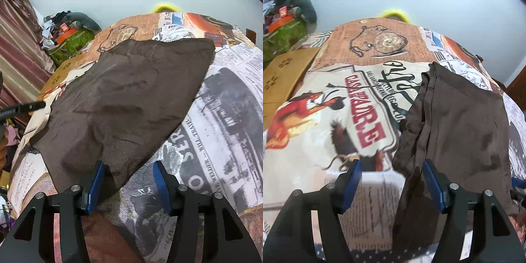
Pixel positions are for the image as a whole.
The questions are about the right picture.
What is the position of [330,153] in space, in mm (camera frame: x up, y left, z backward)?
(-32, 95, -165)

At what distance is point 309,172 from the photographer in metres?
0.146

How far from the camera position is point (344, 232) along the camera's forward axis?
0.108 meters

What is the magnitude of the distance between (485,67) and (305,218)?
2193mm

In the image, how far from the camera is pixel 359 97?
0.736ft

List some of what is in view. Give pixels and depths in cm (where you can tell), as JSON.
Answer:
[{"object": "newspaper-print bedcover", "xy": [351, 113], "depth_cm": 19.3}, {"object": "wooden board", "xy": [274, 91]}, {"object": "dark brown cloth", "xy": [463, 125], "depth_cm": 19.5}]

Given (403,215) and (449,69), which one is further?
(449,69)

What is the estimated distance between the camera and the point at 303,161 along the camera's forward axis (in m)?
0.149

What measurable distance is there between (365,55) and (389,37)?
0.143m

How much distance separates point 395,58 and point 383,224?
425 millimetres

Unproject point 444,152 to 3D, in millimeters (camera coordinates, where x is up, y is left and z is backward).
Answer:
(-29, -72, -167)

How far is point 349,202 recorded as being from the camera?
7.3cm

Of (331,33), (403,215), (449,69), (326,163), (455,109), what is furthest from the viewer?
(331,33)

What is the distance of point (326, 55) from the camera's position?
1.067 ft

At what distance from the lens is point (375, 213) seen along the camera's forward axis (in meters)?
0.127

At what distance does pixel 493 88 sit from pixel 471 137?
0.866 feet

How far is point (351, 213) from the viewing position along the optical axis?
0.125 metres
